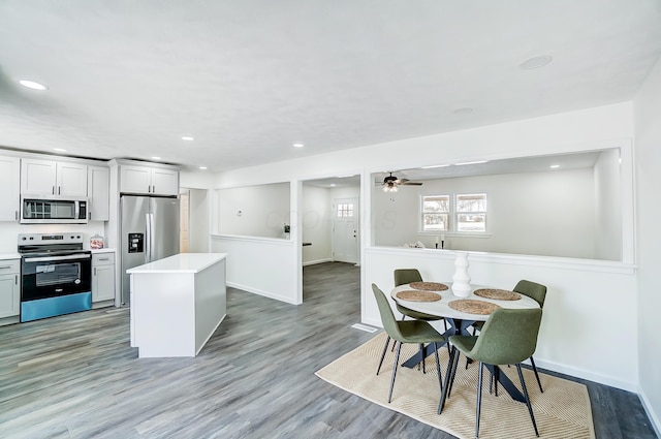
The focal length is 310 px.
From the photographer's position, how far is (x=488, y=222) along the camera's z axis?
23.7 ft

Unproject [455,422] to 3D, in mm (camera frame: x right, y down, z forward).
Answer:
(893, 1448, 2211)

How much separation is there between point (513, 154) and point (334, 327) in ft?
9.63

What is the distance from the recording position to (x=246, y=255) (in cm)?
618

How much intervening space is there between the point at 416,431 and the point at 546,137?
2.83 m

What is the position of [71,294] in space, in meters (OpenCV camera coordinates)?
(-3.89, 1.13, 4.66)

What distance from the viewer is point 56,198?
473 cm

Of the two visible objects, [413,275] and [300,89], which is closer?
[300,89]

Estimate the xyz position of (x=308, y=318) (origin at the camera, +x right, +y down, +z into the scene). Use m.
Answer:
(-0.32, 1.44, 4.50)

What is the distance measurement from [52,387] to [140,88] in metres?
2.66

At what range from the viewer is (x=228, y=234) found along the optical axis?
6.65 m

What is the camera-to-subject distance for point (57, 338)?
3.76 metres

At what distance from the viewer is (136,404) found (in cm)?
245

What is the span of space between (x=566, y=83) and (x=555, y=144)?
2.75 feet

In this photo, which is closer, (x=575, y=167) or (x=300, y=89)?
(x=300, y=89)

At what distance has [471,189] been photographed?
745 cm

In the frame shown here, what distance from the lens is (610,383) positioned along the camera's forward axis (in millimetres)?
2707

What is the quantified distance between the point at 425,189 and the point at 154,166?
6.22m

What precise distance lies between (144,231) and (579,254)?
8.18m

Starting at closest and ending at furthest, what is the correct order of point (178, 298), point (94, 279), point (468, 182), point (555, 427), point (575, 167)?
1. point (555, 427)
2. point (178, 298)
3. point (94, 279)
4. point (575, 167)
5. point (468, 182)

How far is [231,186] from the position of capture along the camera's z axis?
6.48m

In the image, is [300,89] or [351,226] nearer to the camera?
[300,89]

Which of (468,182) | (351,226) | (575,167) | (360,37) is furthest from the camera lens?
(351,226)
